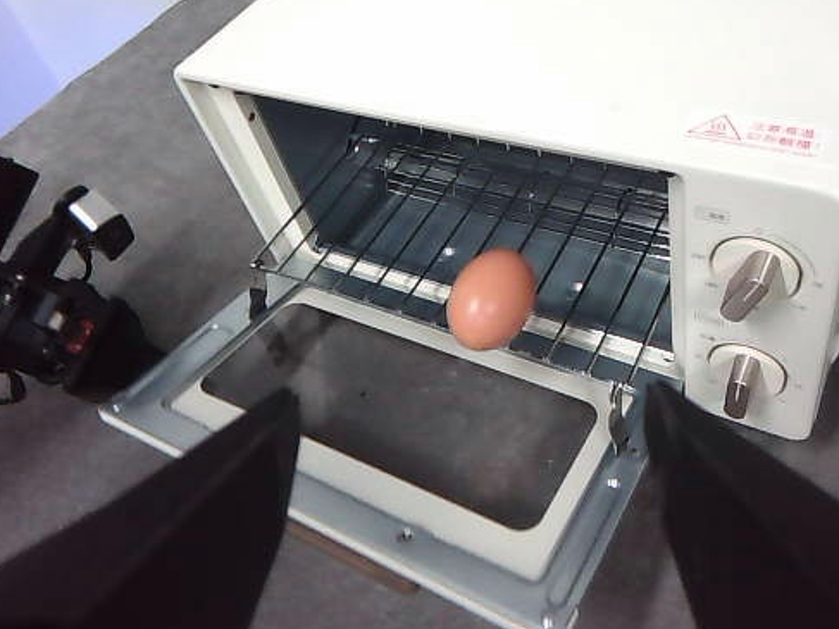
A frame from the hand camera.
**Question:** Need the left-right offset of the egg @ (493, 295) wrt the fingertips. Report lengths in millimeters. Roughly is fine. Tell me briefly.
**Answer:** Close to 12 millimetres to the right.

**Question:** The egg @ (493, 295): still ahead of the fingertips after they advance 100 millimetres in the direction they face?
**Answer:** yes

